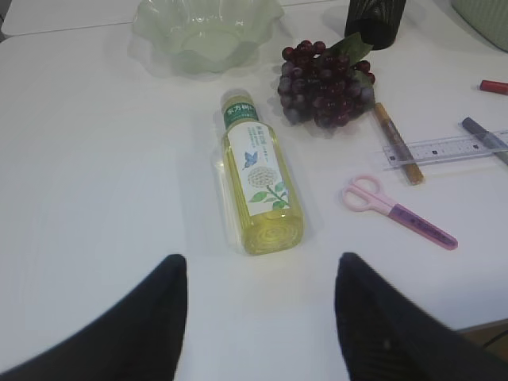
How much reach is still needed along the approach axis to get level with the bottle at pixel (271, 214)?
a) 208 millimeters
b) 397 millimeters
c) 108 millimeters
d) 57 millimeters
a
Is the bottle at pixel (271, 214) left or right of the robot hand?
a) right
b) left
a
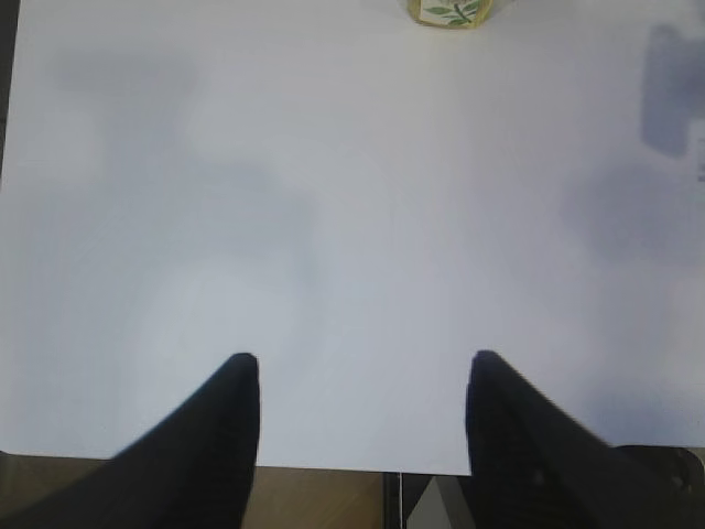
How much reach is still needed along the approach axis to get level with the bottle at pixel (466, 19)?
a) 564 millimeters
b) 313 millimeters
b
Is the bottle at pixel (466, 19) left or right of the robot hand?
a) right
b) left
a
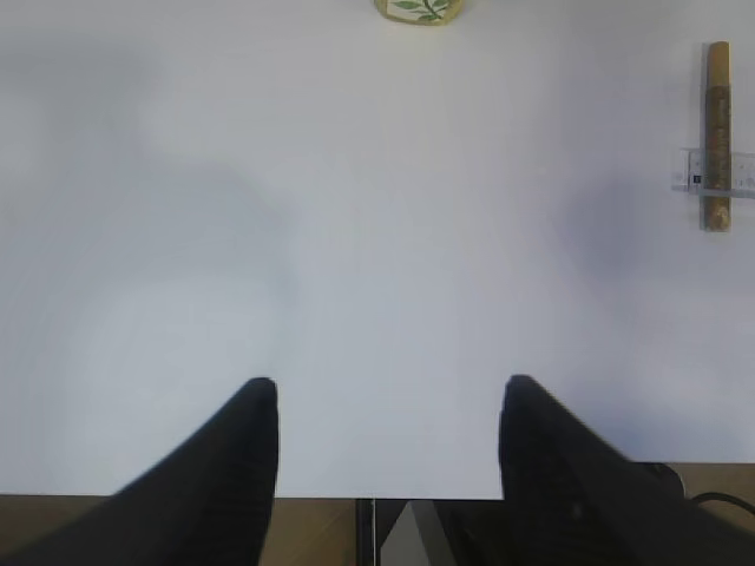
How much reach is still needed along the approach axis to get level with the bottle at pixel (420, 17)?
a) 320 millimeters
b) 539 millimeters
a
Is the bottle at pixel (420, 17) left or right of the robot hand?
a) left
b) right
b
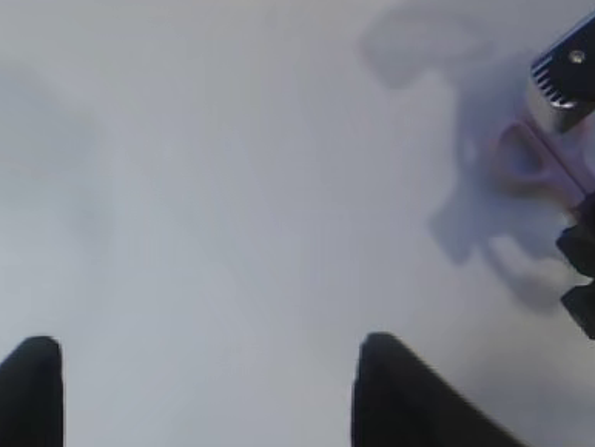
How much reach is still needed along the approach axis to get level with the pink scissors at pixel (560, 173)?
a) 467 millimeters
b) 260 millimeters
b
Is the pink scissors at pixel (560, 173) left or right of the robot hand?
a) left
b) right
b
